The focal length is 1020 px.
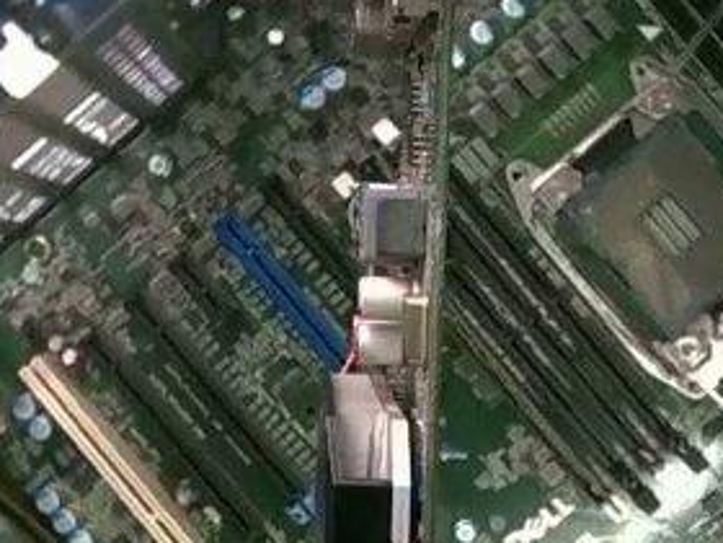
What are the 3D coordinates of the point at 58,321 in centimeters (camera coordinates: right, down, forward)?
(-10.7, 1.8, 35.5)

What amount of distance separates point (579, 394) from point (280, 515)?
11.2 cm

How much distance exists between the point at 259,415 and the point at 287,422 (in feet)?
0.03

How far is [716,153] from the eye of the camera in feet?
1.17

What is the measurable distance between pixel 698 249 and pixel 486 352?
8.1 cm

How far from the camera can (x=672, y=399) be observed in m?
0.35

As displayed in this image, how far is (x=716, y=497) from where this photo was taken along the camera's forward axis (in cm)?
35.2

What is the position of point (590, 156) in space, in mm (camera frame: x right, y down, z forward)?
(78, -39, 354)

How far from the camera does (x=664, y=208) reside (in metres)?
0.35

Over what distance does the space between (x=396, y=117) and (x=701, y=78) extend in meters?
0.11

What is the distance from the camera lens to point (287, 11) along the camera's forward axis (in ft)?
1.16

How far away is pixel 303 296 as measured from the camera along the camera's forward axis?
1.161ft

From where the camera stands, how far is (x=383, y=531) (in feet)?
0.43

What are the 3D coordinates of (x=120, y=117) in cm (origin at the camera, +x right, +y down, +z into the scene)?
(-7.9, -5.0, 32.9)

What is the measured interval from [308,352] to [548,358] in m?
0.08

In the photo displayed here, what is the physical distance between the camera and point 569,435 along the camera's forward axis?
352 millimetres

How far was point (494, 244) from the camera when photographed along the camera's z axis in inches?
13.84

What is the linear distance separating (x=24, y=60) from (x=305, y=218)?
125 mm
